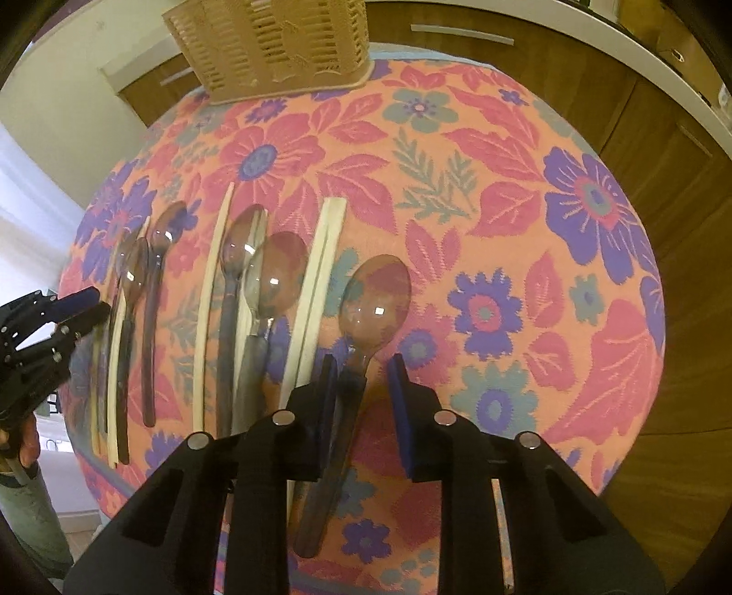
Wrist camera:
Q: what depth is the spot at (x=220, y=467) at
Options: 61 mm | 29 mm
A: 61 mm
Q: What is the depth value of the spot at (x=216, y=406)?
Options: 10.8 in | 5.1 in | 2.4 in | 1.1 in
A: 5.1 in
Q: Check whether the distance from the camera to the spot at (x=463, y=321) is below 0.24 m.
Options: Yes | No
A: Yes
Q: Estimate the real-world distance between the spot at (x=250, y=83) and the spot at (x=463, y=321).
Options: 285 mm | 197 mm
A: 285 mm
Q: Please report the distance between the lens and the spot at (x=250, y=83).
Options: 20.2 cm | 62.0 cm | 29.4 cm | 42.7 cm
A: 20.2 cm
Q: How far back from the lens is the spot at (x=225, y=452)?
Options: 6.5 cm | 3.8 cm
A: 6.5 cm
